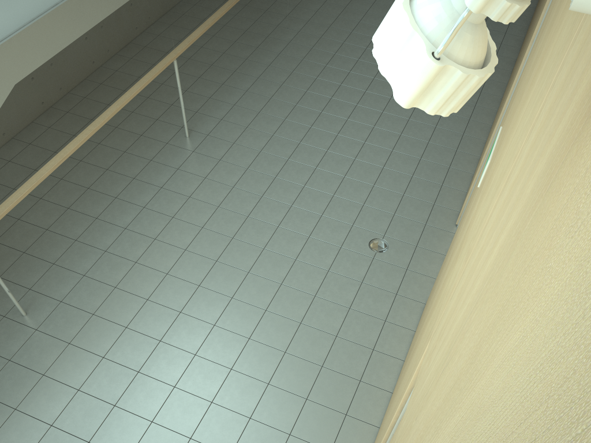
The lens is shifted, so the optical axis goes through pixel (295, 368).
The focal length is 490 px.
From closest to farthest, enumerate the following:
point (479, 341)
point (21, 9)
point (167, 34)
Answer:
point (479, 341) < point (21, 9) < point (167, 34)

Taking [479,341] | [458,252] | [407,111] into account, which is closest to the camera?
[479,341]

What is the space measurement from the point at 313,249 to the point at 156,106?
283cm

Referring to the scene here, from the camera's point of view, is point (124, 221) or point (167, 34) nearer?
point (124, 221)

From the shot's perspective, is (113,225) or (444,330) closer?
(444,330)

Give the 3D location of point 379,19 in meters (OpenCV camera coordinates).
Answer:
(1.18, -4.92, 6.92)

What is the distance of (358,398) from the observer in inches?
149

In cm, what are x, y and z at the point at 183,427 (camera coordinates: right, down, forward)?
(-82, 44, 360)

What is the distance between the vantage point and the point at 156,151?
206 inches

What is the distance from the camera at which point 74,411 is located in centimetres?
364

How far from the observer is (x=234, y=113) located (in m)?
5.64

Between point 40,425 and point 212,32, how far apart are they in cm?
581

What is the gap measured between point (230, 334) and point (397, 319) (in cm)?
142

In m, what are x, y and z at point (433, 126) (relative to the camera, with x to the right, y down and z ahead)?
(1.58, -2.78, 5.64)

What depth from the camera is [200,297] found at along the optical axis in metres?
4.23

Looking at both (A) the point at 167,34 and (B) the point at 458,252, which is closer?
(B) the point at 458,252

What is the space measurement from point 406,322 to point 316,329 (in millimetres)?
771

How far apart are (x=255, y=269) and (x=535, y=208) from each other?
3.98m

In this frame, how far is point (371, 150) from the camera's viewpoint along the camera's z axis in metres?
5.38

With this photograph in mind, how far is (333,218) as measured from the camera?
4.80 metres

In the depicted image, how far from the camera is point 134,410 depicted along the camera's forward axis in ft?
12.0

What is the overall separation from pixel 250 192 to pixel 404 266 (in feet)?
5.71

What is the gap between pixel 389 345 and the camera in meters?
4.04
